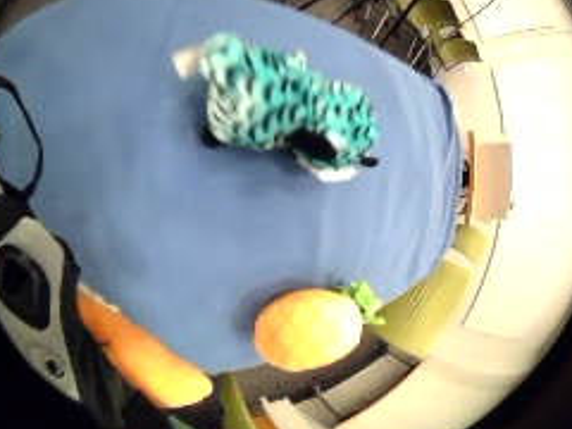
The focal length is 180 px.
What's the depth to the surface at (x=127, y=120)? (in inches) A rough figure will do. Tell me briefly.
From where the picture was taken, the surface at (x=127, y=120) is about 4 in away.
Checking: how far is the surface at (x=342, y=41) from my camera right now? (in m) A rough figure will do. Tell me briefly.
Relative to the camera, the surface at (x=342, y=41) sits at a depth of 0.16 m.
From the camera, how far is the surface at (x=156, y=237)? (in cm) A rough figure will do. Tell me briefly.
The surface at (x=156, y=237) appears at a camera distance of 13 cm.
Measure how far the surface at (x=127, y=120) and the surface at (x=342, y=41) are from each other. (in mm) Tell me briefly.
The straight-line distance between the surface at (x=127, y=120) and the surface at (x=342, y=41) is 259 mm.
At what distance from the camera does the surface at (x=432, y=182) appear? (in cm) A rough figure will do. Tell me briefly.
The depth of the surface at (x=432, y=182) is 31 cm.
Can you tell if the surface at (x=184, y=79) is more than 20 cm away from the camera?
No.
